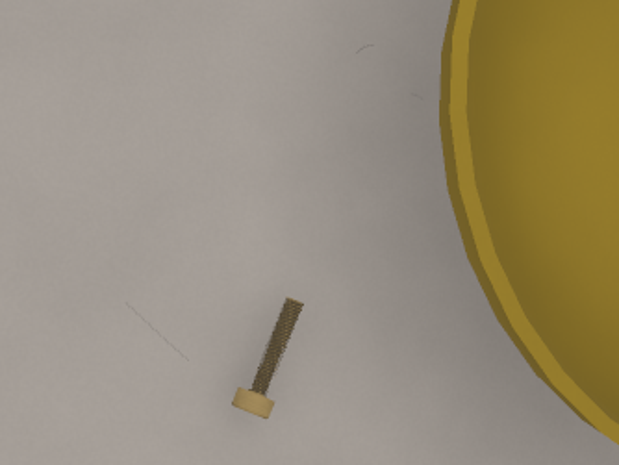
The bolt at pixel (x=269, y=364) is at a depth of 0.211 meters.
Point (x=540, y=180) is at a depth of 0.231 meters.
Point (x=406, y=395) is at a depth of 0.225 meters.
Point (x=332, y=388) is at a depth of 0.220 meters.
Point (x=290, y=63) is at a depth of 0.222 meters.
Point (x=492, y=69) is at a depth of 0.221 meters.
